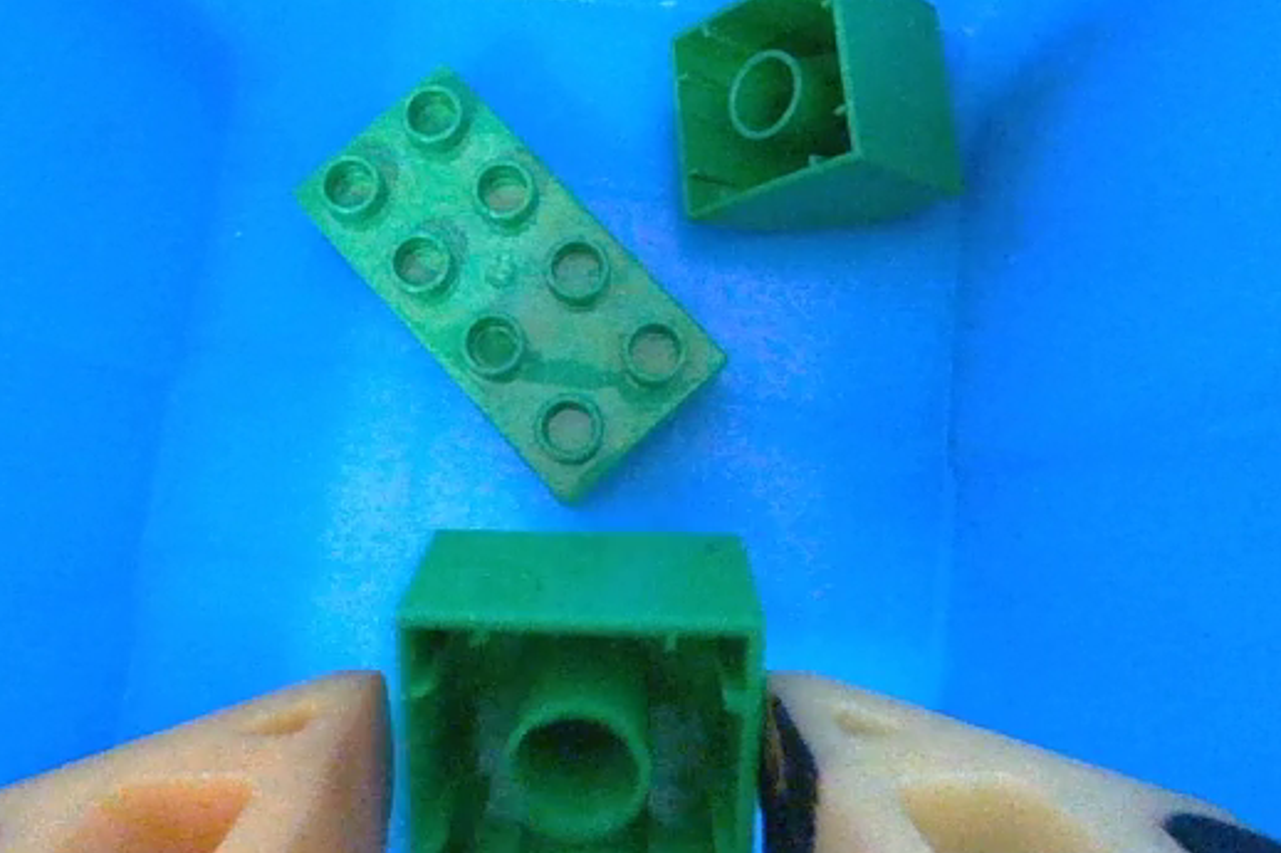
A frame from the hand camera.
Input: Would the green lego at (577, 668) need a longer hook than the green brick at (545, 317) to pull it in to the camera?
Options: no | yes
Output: no
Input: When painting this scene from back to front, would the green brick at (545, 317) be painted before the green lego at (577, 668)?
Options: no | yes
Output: yes
